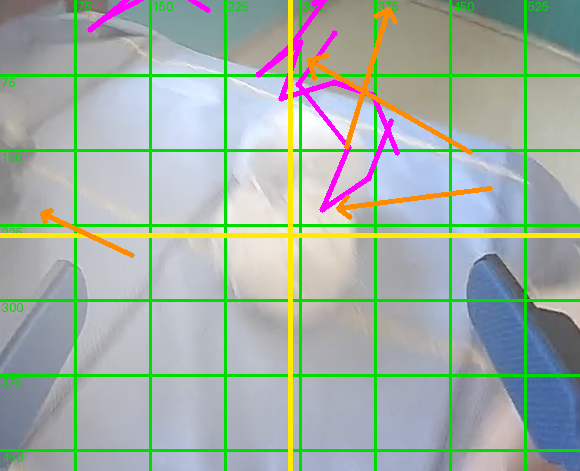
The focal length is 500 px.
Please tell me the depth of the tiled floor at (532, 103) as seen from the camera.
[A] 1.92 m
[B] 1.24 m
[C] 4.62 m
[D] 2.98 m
[B] 1.24 m

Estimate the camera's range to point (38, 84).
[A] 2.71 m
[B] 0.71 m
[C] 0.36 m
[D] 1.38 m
[C] 0.36 m

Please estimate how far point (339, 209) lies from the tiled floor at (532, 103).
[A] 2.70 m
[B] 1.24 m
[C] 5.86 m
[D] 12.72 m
[B] 1.24 m

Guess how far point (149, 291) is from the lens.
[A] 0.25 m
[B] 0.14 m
[A] 0.25 m

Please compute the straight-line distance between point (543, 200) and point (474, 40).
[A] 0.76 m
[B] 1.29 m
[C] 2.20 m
[B] 1.29 m

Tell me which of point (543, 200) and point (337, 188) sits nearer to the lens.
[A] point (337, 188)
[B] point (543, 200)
[A] point (337, 188)

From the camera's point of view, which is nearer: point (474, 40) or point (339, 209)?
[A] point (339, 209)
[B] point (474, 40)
[A] point (339, 209)

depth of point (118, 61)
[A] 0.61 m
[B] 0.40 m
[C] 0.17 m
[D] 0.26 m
[B] 0.40 m

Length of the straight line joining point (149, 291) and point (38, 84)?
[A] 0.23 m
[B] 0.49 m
[A] 0.23 m

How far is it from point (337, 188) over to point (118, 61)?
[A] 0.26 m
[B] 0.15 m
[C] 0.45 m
[A] 0.26 m

